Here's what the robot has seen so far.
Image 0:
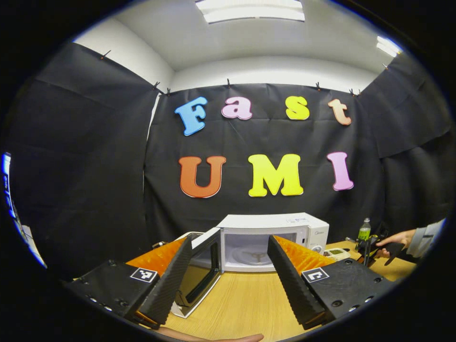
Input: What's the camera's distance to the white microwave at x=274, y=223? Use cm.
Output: 48.7
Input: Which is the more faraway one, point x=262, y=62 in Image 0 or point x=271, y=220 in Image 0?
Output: point x=262, y=62 in Image 0
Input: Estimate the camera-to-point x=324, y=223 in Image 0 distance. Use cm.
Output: 40.6
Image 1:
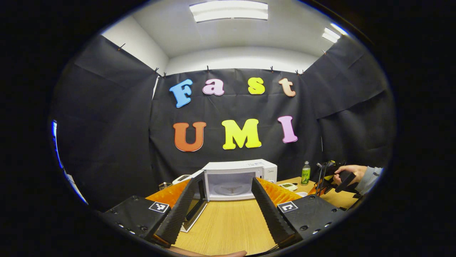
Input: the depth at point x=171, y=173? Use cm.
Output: 87.3
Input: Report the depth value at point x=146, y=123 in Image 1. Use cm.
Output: 85.7
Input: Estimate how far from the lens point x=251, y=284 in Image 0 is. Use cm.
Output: 37.0
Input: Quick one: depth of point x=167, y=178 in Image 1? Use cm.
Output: 86.1
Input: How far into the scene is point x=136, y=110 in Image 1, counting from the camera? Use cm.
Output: 75.9
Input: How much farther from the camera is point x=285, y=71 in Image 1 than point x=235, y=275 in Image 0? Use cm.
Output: 71.3
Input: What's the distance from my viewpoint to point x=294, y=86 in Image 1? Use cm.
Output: 102.6
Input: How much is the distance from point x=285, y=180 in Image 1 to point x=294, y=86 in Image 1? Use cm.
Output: 109.9
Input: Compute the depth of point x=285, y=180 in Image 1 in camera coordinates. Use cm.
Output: 76.3
